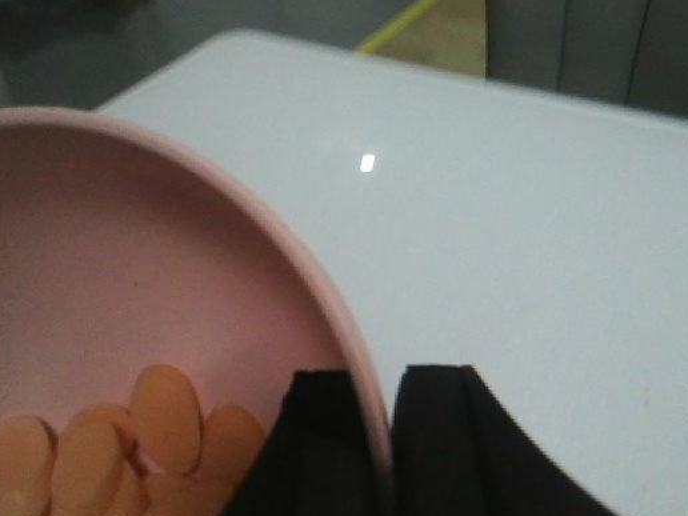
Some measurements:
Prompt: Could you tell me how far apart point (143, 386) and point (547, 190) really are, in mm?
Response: 455 mm

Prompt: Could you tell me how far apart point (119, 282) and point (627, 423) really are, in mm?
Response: 325 mm

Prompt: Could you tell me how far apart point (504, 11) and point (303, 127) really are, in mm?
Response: 462 mm

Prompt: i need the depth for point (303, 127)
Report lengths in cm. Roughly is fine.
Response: 67 cm

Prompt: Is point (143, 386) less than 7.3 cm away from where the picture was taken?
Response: nope

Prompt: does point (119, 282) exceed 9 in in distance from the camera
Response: nope

